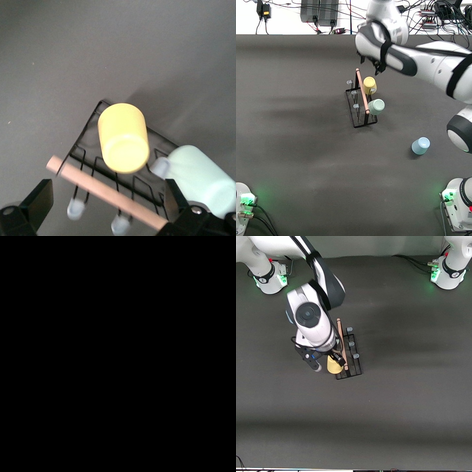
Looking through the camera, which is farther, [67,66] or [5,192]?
[5,192]

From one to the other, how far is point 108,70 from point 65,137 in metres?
0.16

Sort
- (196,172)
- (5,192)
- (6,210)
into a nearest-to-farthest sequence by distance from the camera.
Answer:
(6,210) < (196,172) < (5,192)

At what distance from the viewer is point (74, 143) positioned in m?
0.38

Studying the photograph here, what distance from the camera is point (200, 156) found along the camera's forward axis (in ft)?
0.90

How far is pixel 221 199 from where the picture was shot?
0.760ft

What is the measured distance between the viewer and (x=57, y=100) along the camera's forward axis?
0.37 m

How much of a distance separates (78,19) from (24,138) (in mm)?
251

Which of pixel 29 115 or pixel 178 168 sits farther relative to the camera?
pixel 29 115

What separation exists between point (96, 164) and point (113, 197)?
0.18 meters

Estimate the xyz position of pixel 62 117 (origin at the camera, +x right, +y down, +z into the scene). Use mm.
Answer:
(-110, -1, 374)

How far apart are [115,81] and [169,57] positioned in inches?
4.30

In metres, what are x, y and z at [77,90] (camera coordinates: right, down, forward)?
(-0.077, -0.052, 0.363)

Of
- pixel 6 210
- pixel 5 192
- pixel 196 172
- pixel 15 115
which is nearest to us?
pixel 6 210

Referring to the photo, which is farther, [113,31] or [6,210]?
[113,31]

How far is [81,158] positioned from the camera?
39.0cm

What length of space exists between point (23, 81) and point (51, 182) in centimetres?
27.5

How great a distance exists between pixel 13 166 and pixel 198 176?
0.36 metres

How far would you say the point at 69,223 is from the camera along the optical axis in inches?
16.60

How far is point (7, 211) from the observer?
0.339ft

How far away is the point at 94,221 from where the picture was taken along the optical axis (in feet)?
1.38

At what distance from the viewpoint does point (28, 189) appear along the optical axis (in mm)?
405

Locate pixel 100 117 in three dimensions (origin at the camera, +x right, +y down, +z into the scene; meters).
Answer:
(-0.024, 0.000, 0.273)
